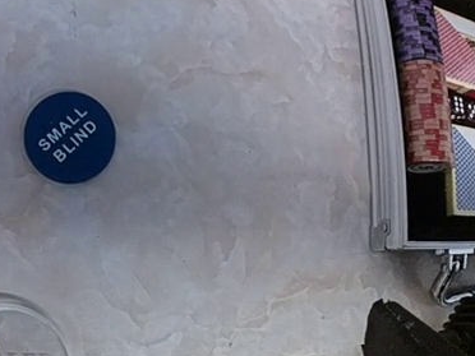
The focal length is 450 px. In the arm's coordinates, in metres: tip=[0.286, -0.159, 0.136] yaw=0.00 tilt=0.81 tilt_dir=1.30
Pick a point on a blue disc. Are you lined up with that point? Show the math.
Blue disc: at (70, 135)
Going straight down, the gripper lands at: (107, 294)
Offset right in the image ≈ -0.020 m
Offset up in the image ≈ 0.081 m
Image right, in the arm's axes = (cos(yaw), sin(yaw)) = (cos(0.00), sin(0.00)) = (1.000, 0.000)
Image up, in the arm's axes = (-sin(yaw), cos(yaw)) = (0.000, 1.000)
Move = offset right · image right + offset up · image up = -0.020 · (1.000, 0.000) + 0.081 · (0.000, 1.000) = (-0.020, 0.081) m
Goal = tip + move = (0.286, -0.159) + (-0.020, 0.081) = (0.266, -0.078) m
Distance to move = √((-0.020)² + 0.081²) = 0.083 m
Lined up (within 0.02 m)? 0.083 ≥ 0.02, so no
